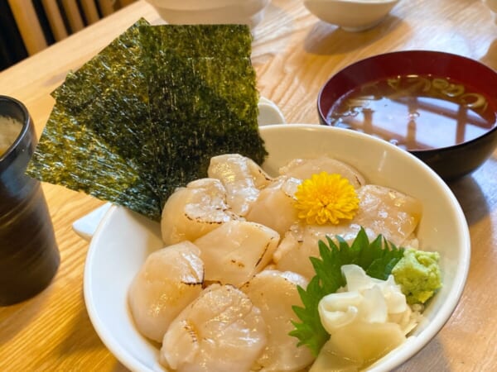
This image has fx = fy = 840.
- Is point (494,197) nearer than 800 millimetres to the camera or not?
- yes
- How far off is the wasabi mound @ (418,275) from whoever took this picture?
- 374 millimetres
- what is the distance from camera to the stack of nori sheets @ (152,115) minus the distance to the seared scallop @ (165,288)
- 72 millimetres
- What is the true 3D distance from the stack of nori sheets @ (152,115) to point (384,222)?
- 140 millimetres
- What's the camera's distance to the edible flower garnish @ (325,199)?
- 409 millimetres
